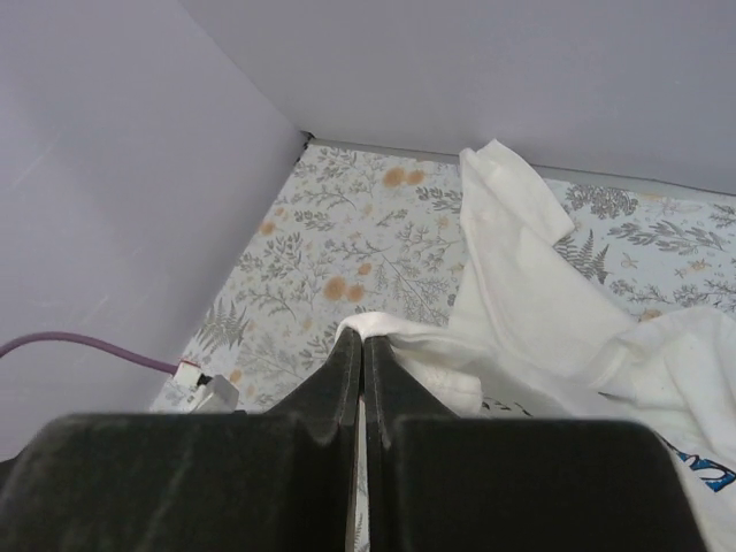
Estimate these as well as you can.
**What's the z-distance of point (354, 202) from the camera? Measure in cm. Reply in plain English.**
The depth of point (354, 202) is 73.9 cm.

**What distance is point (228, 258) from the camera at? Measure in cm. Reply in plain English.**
The range from the camera to point (228, 258) is 87.9 cm.

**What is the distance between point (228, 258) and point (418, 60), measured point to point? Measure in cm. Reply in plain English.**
Between point (228, 258) and point (418, 60), the distance is 52.0 cm.

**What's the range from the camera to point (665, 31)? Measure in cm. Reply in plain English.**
In camera coordinates, point (665, 31) has a depth of 36.8 cm.

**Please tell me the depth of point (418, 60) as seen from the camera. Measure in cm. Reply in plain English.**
The camera is separated from point (418, 60) by 54.9 cm.

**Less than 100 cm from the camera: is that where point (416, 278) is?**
yep

